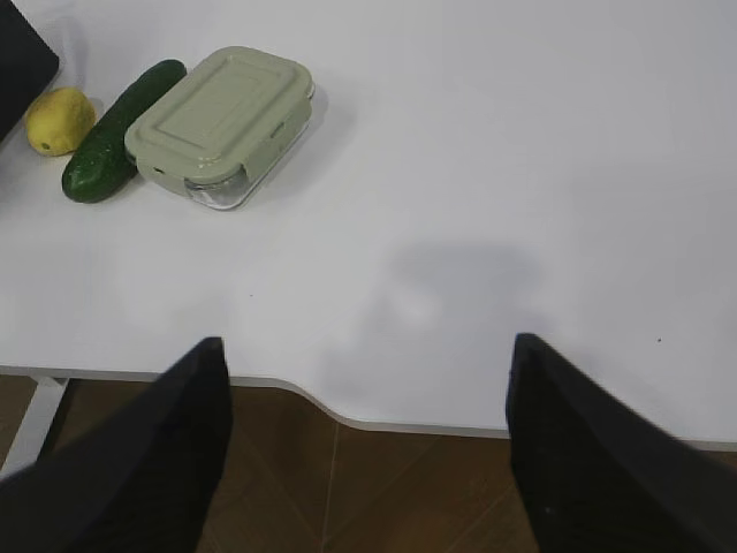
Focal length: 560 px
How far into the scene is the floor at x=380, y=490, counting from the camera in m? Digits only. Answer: 1.053
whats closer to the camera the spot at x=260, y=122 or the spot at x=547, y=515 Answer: spot at x=547, y=515
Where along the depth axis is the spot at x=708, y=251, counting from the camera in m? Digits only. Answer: 0.393
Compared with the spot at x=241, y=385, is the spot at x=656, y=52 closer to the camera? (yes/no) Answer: no
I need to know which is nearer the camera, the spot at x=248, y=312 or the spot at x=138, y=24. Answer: spot at x=248, y=312
